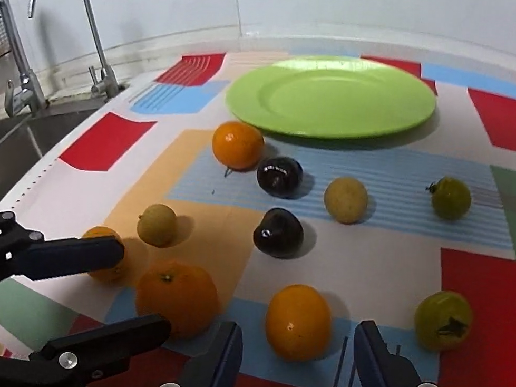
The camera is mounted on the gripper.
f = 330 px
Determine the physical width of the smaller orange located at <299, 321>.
Around 2.9 cm.

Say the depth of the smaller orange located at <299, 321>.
Around 13.1 cm.

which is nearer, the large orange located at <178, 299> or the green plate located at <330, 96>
The large orange.

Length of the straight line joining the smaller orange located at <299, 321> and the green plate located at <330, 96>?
Around 27.4 cm.

